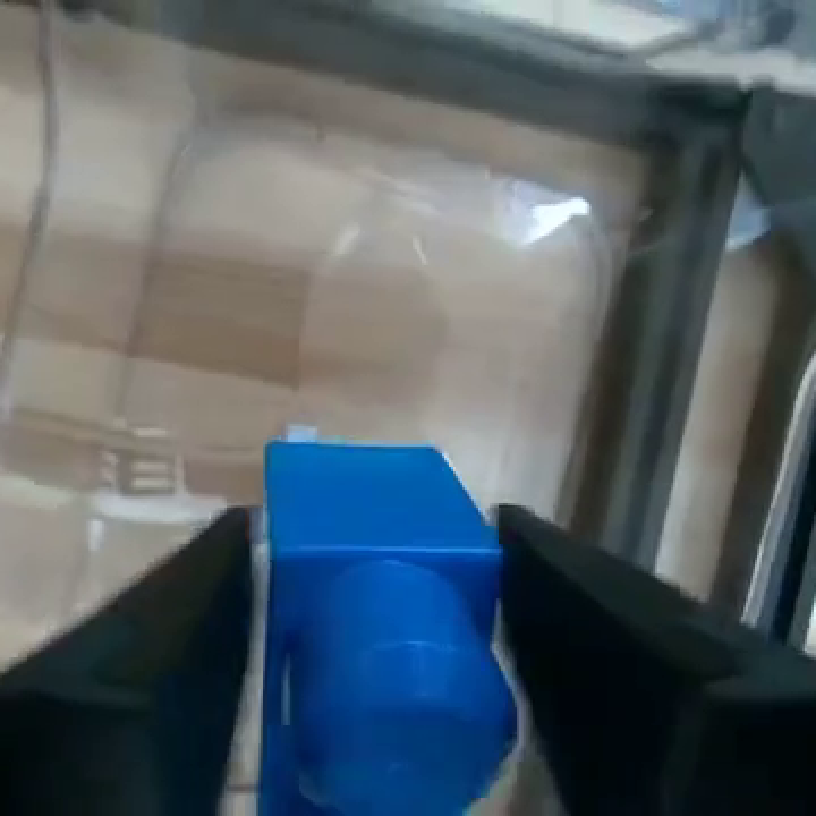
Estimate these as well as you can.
(1) Could you tell me how far to the left or right the open tub at <323, 361> is from the fingers? Reply in plain English.
Solution: Looks like 0.3 inches left.
(2) Camera distance of the open tub at <323, 361>? Reply in plain English.
Solution: About 9.3 inches.
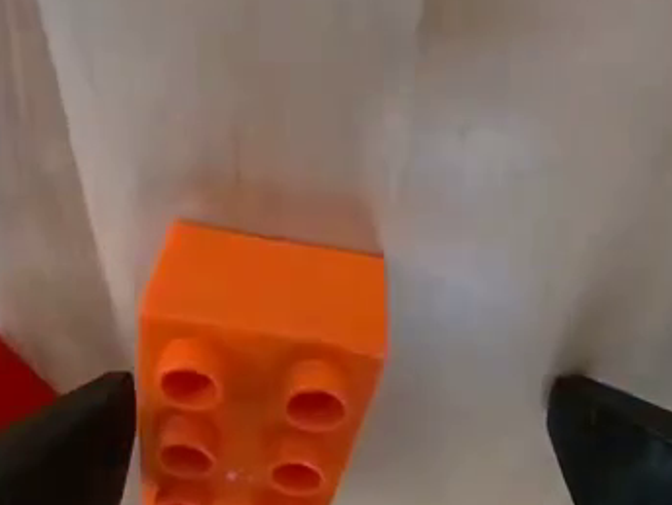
(3) Could you tell me how far to the left or right the orange eight-stud block at <261, 396> is from the fingers? Reply in plain English.
Solution: Looks like 0.6 inches left.
(4) Camera distance of the orange eight-stud block at <261, 396>? Reply in plain English.
Solution: About 3.1 inches.
